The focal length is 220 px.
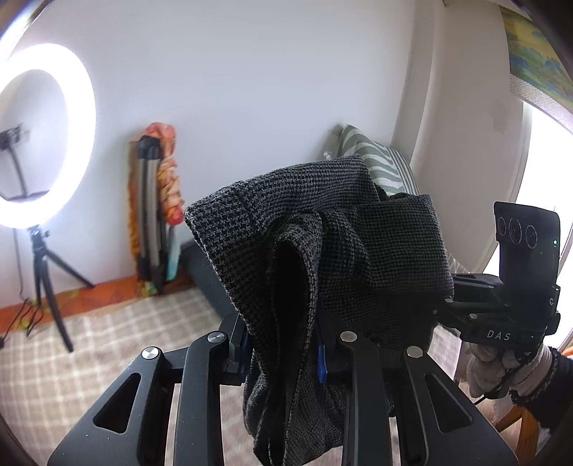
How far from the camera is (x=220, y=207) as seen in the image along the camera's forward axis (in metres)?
0.07

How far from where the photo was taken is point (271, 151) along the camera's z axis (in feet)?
1.73

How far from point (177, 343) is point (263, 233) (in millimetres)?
332

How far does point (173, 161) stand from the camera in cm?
32.6

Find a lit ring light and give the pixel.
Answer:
[47,136]

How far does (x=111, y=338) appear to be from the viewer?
26.0cm

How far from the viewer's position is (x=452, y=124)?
0.93 metres

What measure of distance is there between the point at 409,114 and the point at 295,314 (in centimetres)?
122.4

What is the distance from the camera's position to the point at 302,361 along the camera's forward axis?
8.1 centimetres

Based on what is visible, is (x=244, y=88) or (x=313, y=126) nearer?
(x=244, y=88)

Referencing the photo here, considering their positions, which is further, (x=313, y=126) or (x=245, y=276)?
(x=313, y=126)

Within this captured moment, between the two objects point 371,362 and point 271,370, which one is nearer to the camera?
point 371,362

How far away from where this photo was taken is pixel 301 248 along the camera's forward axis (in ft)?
0.27

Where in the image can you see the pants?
(322, 244)

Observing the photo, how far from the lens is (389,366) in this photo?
0.201ft

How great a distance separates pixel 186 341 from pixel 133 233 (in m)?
0.23

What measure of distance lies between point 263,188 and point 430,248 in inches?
4.75

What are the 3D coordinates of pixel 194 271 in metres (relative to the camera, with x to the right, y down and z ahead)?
(-0.168, 0.066, 0.396)

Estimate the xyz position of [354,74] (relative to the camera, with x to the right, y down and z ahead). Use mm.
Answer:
(239, -542, 563)
